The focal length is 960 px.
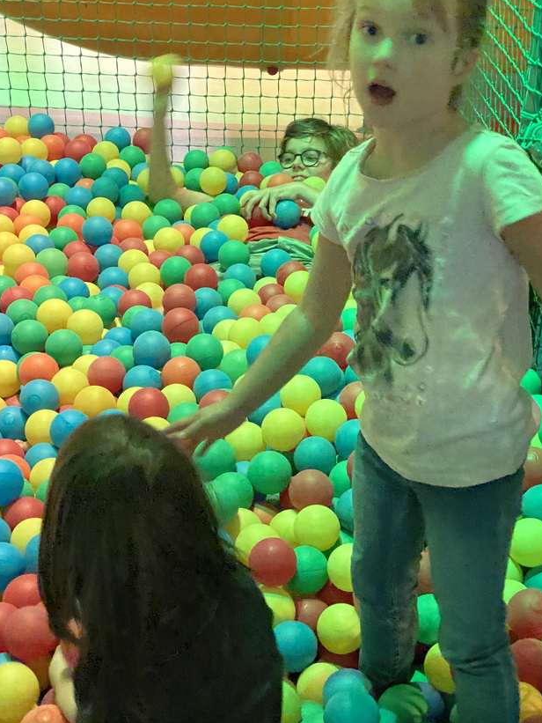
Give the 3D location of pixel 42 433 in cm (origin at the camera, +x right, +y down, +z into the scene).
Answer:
(-43, 14, 179)

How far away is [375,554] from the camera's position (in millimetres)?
1150

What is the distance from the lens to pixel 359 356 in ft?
3.43

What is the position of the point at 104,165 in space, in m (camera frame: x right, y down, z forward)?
(-0.47, -0.55, 2.72)

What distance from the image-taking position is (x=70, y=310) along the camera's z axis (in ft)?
6.94

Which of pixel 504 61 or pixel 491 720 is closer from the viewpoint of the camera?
pixel 491 720

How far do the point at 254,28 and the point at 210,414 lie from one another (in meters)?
2.39

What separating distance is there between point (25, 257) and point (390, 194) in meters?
1.51

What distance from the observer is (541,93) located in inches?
75.5

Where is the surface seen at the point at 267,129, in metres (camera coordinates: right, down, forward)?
(-0.01, -0.85, 3.50)

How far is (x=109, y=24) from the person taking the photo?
3.31m

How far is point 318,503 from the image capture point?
5.35 ft

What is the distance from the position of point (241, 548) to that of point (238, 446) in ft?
0.92

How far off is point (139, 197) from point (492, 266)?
183 centimetres

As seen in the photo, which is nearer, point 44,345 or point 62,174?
point 44,345

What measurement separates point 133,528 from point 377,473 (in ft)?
1.18

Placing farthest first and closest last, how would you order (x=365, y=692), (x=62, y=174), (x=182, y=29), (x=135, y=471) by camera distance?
(x=182, y=29) > (x=62, y=174) > (x=365, y=692) > (x=135, y=471)

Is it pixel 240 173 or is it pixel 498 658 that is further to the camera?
pixel 240 173

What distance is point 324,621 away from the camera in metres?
1.40

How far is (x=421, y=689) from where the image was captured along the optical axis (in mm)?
1299

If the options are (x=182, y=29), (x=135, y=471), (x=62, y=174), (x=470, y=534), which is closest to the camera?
(x=135, y=471)

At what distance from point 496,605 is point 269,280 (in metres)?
1.36

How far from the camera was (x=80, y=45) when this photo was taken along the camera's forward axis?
3385 millimetres
